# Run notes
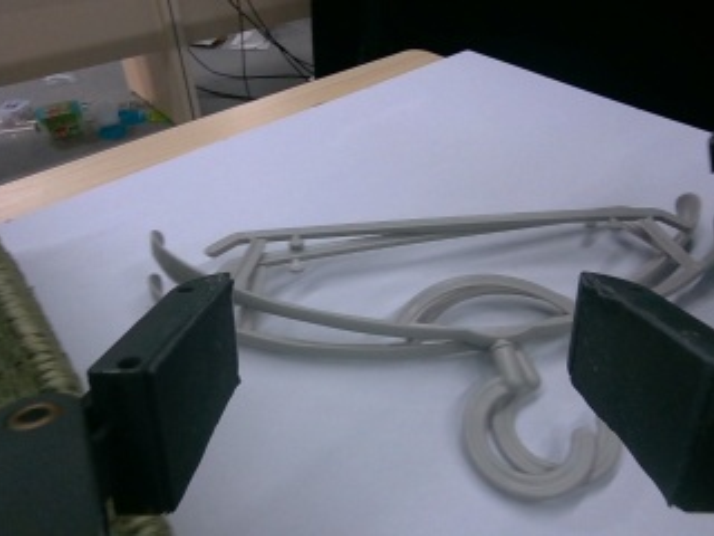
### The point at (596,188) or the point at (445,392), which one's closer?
the point at (445,392)

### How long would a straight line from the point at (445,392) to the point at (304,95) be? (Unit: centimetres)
46.3 cm

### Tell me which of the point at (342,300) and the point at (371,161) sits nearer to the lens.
the point at (342,300)

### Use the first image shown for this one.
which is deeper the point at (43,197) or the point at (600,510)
the point at (43,197)

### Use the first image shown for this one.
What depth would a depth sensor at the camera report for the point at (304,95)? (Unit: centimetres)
61.9 cm

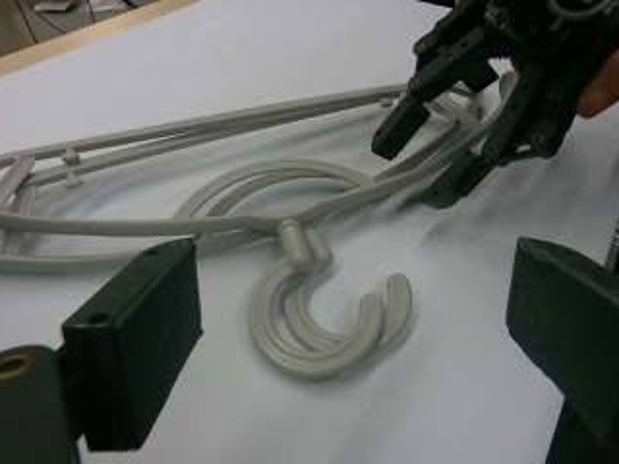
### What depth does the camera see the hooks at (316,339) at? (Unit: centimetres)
20.4 cm

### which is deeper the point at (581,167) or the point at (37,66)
the point at (37,66)

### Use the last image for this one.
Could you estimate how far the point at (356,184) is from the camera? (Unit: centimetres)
27.3 cm

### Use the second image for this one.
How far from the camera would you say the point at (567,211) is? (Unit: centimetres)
27.4 cm

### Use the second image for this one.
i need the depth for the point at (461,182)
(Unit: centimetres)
23.1 cm

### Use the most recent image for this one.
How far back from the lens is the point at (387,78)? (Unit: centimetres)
39.7 cm

